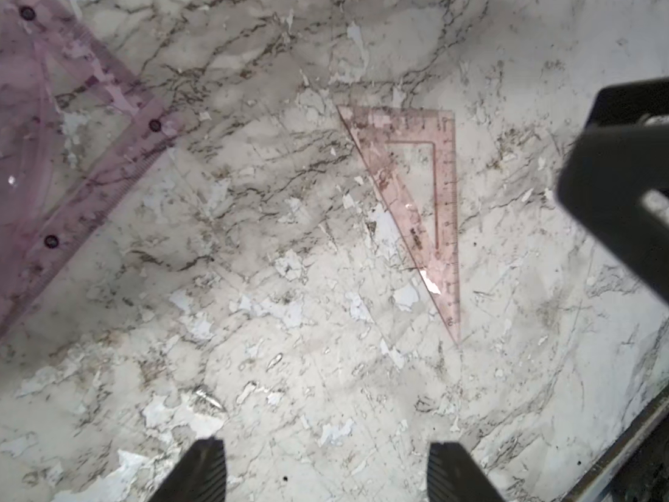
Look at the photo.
(1) Could you work out how far sideways the hand must move to line up with the pink ruler at (17, 242) (m)? No need to be exact.
Solution: For the pink ruler at (17, 242): 0.10 meters to the left.
(2) Forward gap along the gripper's pointing direction between gripper tips and the pink ruler at (17, 242) (m)? No need to be exact.
Solution: Looks like 0.05 meters.
